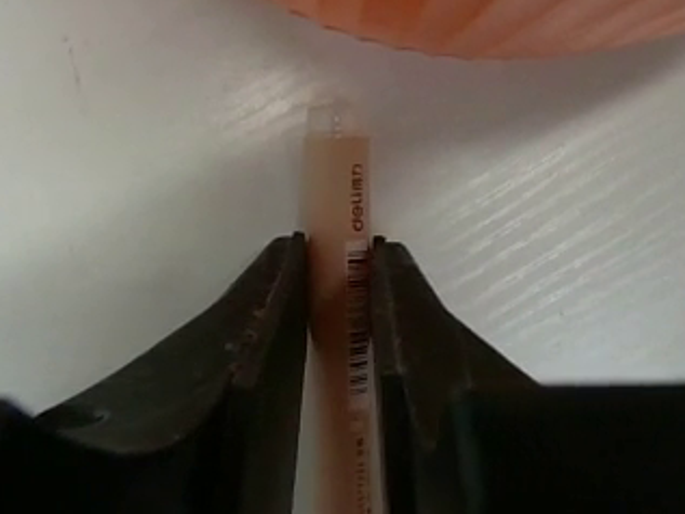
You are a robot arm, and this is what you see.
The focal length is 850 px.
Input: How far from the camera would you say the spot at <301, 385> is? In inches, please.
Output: 5.7 inches.
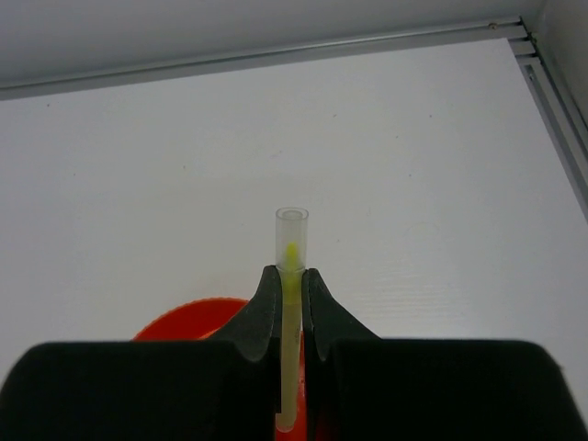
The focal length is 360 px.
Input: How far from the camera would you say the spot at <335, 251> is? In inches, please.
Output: 13.3 inches.
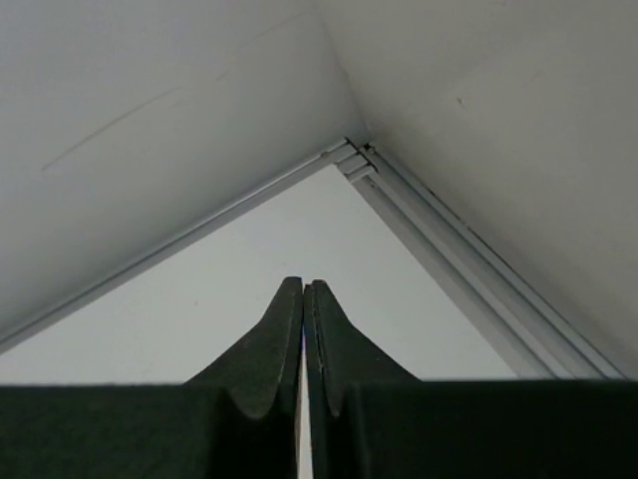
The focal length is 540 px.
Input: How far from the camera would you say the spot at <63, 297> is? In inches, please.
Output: 27.6 inches.
